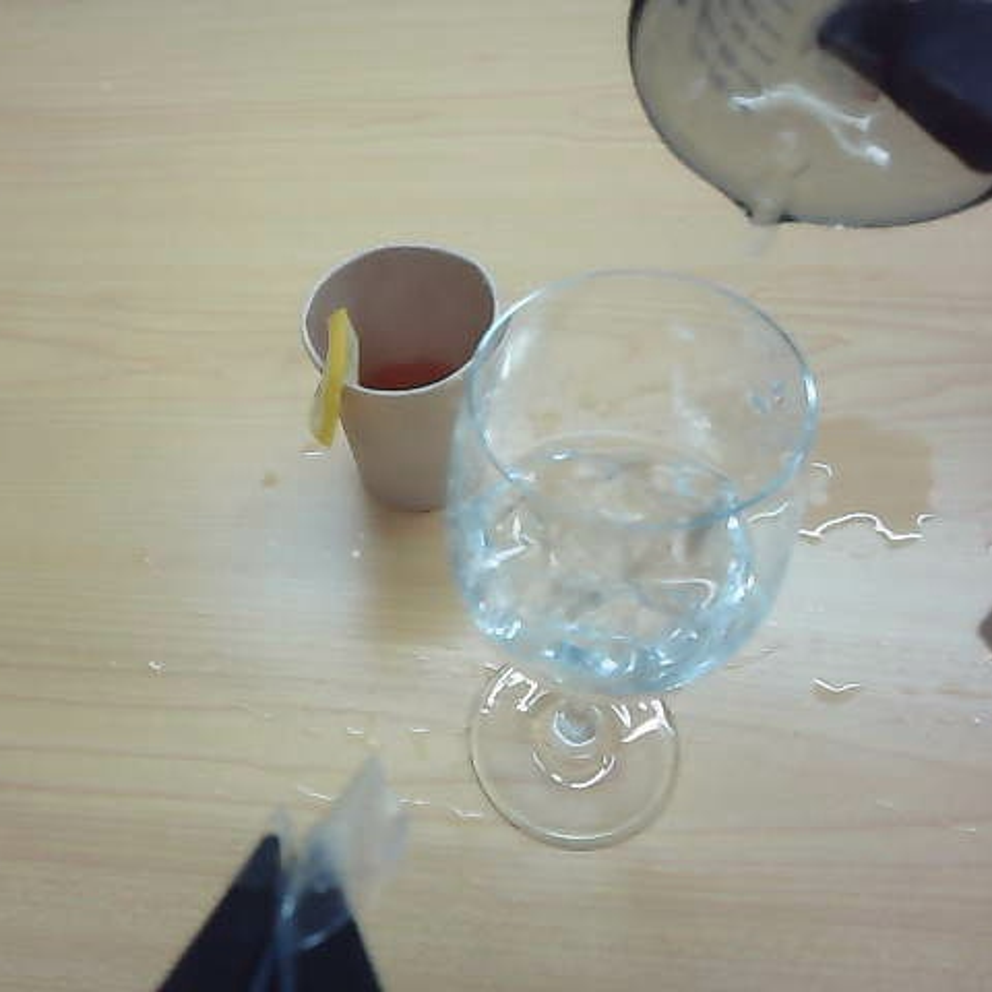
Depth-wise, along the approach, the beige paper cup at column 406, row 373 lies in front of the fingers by 318mm.
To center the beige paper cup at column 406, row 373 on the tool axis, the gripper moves 17mm to the right and 70mm down.
